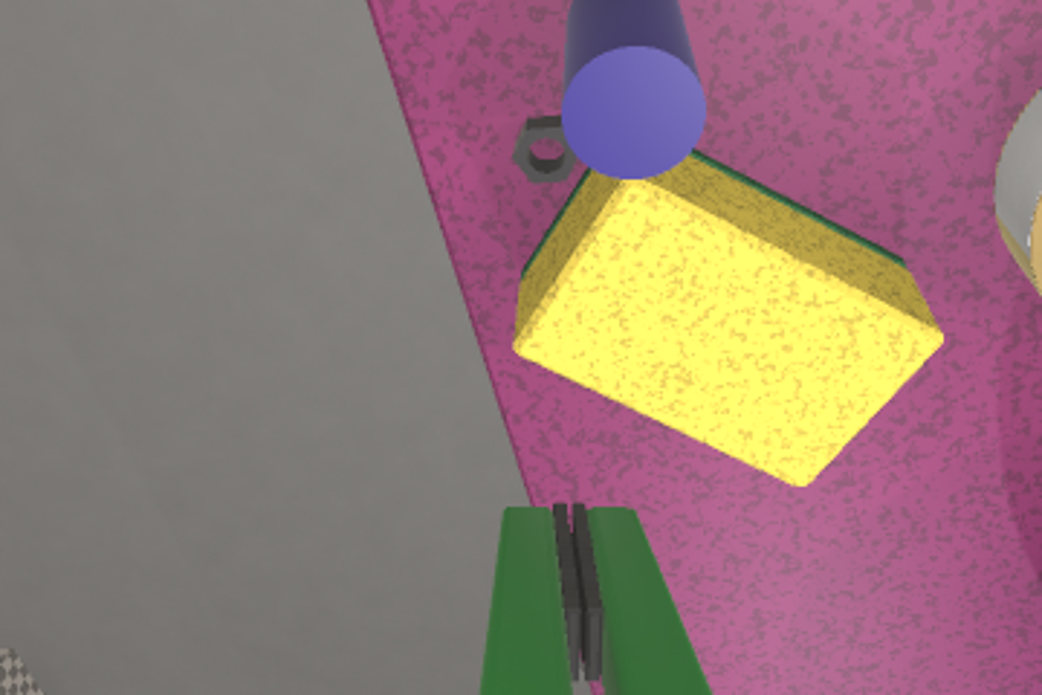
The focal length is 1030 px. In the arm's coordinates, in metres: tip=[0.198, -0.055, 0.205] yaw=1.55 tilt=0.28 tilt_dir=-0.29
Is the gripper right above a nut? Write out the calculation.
Nut: pixel (542, 166)
Going straight down, the gripper lands at: (576, 100)
Error right in the image: about -0.009 m
Error up in the image: about -0.018 m
Image right, in the arm's axes = (cos(yaw), sin(yaw)) = (cos(1.55), sin(1.55)) = (0.021, 1.000)
Image up, in the arm's axes = (-sin(yaw), cos(yaw)) = (-1.000, 0.021)
Move = error right * image right + error up * image up = -0.009 * (0.021, 1.000) + (-0.018) * (-1.000, 0.021) = (0.018, -0.009) m
New position = tip + move = (0.198, -0.055) + (0.018, -0.009) = (0.216, -0.064) m
Distance to move = sqrt(0.018^2 + (-0.009)^2) = 0.02012 m
Lined up (within 0.02 m)? 0.02012 >= 0.02, so no
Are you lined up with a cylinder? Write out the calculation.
Cylinder: pixel (629, 76)
Going straight down, the gripper lands at: (576, 100)
Error right in the image: about 0.010 m
Error up in the image: about 0.029 m
Image right, in the arm's axes = (cos(yaw), sin(yaw)) = (cos(1.55), sin(1.55)) = (0.021, 1.000)
Image up, in the arm's axes = (-sin(yaw), cos(yaw)) = (-1.000, 0.021)
Move = error right * image right + error up * image up = 0.010 * (0.021, 1.000) + 0.029 * (-1.000, 0.021) = (-0.029, 0.011) m
New position = tip + move = (0.198, -0.055) + (-0.029, 0.011) = (0.169, -0.044) m
Distance to move = sqrt((-0.029)^2 + 0.011^2) = 0.031 m
Lined up (within 0.02 m)? 0.031 >= 0.02, so no
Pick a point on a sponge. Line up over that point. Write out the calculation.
Sponge: pixel (725, 314)
Going straight down, the gripper lands at: (576, 100)
Error right in the image: about 0.039 m
Error up in the image: about -0.040 m
Image right, in the arm's axes = (cos(yaw), sin(yaw)) = (cos(1.55), sin(1.55)) = (0.021, 1.000)
Image up, in the arm's axes = (-sin(yaw), cos(yaw)) = (-1.000, 0.021)
Move = error right * image right + error up * image up = 0.039 * (0.021, 1.000) + (-0.040) * (-1.000, 0.021) = (0.041, 0.038) m
New position = tip + move = (0.198, -0.055) + (0.041, 0.038) = (0.239, -0.017) m
Distance to move = sqrt(0.041^2 + 0.038^2) = 0.056 m
Lined up before moving (within 0.02 m)? 0.056 >= 0.02, so no
